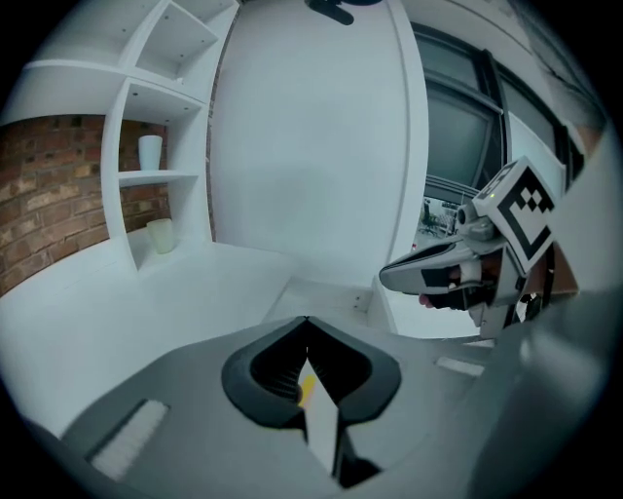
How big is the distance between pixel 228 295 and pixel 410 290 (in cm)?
28.7

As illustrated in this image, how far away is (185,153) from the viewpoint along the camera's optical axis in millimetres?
375

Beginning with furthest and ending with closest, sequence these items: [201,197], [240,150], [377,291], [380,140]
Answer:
[240,150], [380,140], [201,197], [377,291]

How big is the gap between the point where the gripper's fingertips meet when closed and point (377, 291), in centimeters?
30.0

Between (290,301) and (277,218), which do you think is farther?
(277,218)

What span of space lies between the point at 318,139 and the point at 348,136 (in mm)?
137

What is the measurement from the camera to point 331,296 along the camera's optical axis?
0.41 meters

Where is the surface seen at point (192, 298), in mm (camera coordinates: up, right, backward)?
(-95, -216, -221)

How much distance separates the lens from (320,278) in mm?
838

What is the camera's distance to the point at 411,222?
1.994 ft

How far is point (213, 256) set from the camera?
1.279ft

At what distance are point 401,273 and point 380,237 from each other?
59.8 cm

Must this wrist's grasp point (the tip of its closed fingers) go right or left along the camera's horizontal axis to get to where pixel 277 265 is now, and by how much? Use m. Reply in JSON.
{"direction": "left", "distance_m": 0.090}

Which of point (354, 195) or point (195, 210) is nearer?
point (195, 210)

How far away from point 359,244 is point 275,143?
0.65 meters

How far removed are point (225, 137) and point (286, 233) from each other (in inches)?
26.12

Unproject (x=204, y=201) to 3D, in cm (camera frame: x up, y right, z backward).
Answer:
(16.3, -36.7, -44.1)

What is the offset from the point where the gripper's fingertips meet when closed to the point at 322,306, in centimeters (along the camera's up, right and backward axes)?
(-12.6, 3.3, -31.6)

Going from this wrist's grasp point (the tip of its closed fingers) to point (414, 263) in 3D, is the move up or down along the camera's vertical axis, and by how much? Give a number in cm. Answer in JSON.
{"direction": "up", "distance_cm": 3.6}

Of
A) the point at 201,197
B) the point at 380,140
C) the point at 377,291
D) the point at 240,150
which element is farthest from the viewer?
the point at 240,150

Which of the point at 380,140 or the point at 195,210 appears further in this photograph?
the point at 380,140

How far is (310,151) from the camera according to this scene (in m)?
0.61

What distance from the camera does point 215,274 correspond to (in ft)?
1.01

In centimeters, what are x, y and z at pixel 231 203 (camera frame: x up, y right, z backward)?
(26.1, -45.9, -78.7)

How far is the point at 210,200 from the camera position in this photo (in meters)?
0.80

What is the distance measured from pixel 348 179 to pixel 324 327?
66.8cm

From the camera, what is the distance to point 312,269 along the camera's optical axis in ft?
2.72
